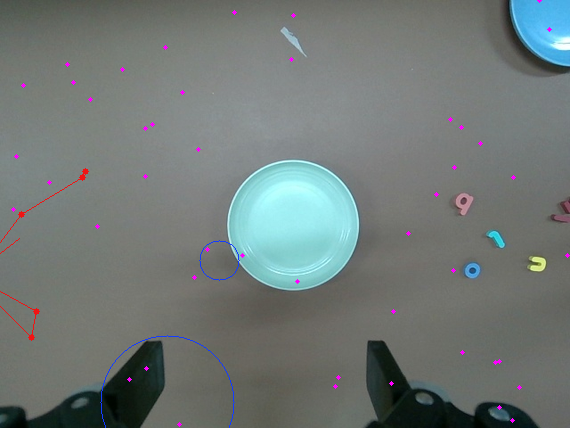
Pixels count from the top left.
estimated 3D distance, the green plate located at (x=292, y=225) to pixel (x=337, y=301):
15 cm
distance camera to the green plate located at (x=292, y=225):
54 cm
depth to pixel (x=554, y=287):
56 cm
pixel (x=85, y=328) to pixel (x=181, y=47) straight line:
47 cm
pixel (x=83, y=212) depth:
54 cm
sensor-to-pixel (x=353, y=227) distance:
52 cm
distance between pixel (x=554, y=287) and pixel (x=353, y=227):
36 cm
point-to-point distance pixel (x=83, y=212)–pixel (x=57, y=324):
20 cm
